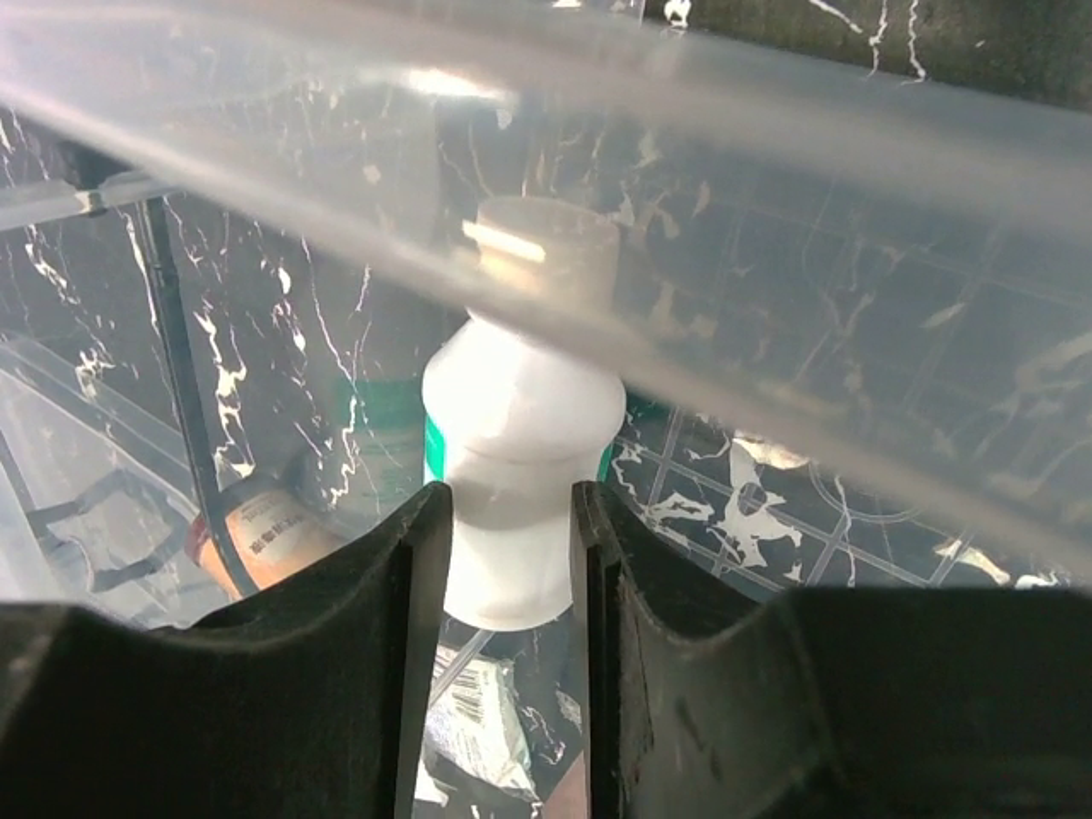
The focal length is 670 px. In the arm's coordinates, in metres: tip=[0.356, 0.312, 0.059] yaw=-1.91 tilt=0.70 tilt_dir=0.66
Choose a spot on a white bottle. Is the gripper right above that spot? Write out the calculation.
White bottle: pixel (524, 418)
Going straight down, the gripper lands at: (510, 491)
Gap right in the image ≈ 0.003 m
Gap up in the image ≈ 0.019 m
Image right, in the arm's axes = (cos(yaw), sin(yaw)) = (cos(-1.91), sin(-1.91)) = (-0.333, -0.943)
Image up, in the arm's axes = (-sin(yaw), cos(yaw)) = (0.943, -0.333)
Move = gap right × image right + gap up × image up = 0.003 × (-0.333, -0.943) + 0.019 × (0.943, -0.333) = (0.017, -0.009) m
Goal = tip + move = (0.356, 0.312) + (0.017, -0.009) = (0.373, 0.303) m
Distance to move = √(0.017² + (-0.009)²) = 0.019 m
Lined up (within 0.02 m)? 0.019 < 0.02, so yes
